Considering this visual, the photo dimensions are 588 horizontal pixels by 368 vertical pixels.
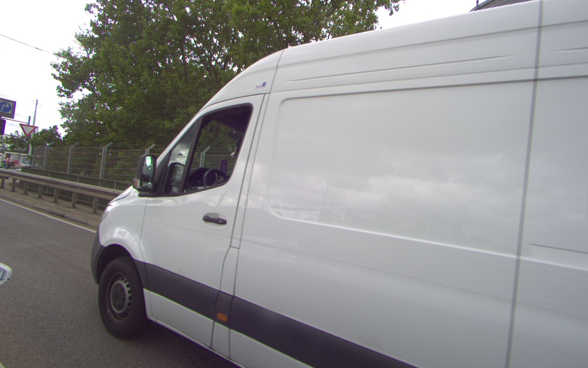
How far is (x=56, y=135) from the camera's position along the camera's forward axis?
19.2m

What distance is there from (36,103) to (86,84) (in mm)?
34996

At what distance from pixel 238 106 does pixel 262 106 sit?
0.85 feet

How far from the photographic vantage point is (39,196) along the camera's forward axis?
11.1 m

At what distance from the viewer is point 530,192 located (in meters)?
1.31

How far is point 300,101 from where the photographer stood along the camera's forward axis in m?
2.02

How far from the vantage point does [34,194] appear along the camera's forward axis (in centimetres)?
1234

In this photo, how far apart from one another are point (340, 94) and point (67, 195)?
1312cm

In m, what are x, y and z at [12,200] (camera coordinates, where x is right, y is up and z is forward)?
(-10.04, -0.26, 10.71)

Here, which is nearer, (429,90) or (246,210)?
(429,90)

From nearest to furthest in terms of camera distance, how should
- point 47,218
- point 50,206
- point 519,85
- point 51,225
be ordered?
point 519,85 < point 51,225 < point 47,218 < point 50,206

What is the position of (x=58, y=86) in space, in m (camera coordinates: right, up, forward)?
(-14.93, 6.38, 19.06)

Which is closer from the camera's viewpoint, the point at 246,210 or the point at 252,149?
the point at 246,210

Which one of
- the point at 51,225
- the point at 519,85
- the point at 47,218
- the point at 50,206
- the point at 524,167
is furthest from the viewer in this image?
the point at 50,206

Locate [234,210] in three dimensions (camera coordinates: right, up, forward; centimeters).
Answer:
(-43, -12, 212)

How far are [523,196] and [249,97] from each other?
1.78m

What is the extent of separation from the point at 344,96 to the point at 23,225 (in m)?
8.28

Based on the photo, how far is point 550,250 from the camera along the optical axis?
1150 mm

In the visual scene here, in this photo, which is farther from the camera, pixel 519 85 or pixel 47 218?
pixel 47 218

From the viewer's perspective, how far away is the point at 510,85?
1.36 metres

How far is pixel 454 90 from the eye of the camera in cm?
156

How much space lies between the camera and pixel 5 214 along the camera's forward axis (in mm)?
7958

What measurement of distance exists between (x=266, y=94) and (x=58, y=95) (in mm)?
20622
